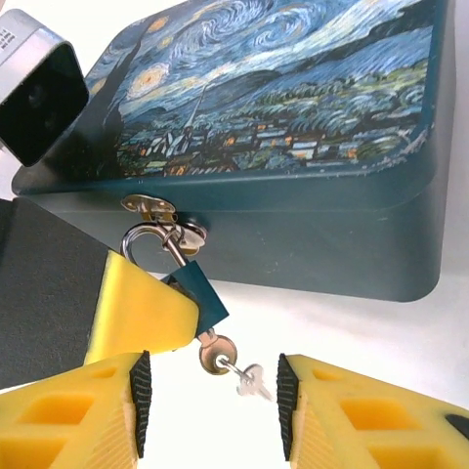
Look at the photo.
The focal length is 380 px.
<question>Tell me how to nudge the arm so it's aiming right at the dark-blue box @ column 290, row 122. (in inches)</question>
<answer>1 inch right; 2 inches up</answer>
